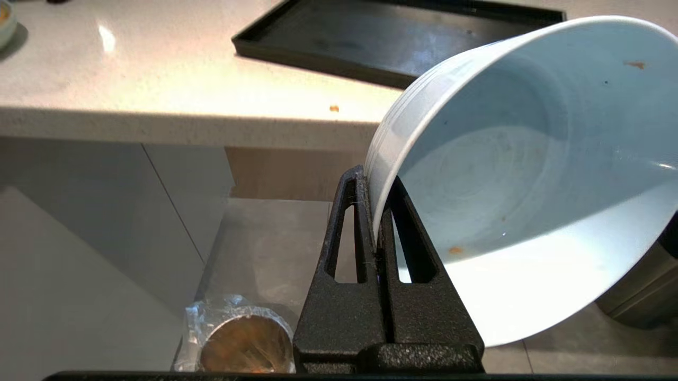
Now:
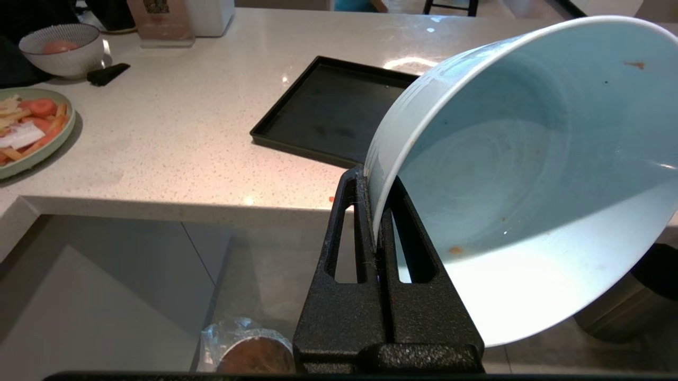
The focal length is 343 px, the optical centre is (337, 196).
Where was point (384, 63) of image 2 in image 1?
out of view
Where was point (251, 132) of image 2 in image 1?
[233, 38]
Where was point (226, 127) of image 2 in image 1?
[204, 40]
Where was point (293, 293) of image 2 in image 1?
[290, 275]
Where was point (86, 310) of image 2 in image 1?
[37, 270]
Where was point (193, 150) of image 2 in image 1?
[161, 61]
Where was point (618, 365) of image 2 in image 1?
[647, 352]
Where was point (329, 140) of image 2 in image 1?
[330, 52]
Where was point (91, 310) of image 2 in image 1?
[45, 271]
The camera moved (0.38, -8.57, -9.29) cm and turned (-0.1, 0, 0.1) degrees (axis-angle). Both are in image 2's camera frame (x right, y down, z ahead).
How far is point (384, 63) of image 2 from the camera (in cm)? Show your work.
Same point in image 1: out of view, so can't triangulate
Depth ≈ 63.6 cm
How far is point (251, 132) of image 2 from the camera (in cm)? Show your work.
Same point in image 1: (233, 38)
Lens distortion: small
Without the rotation = (233, 38) rotated by (0.1, 0, -0.1) degrees = (233, 37)
Disparity in y = 37 - 132 = -95 px
Pixels from centre = 37 - 196 = -159 px
Depth = (focal length · move down - pixels from centre · move ahead) / disparity = (343 · (-8.57) - (-159) · (-9.29)) / (-95) = (-2939.51 - 1477.11) / (-95) = -4416.62 / (-95) = 46.5 cm
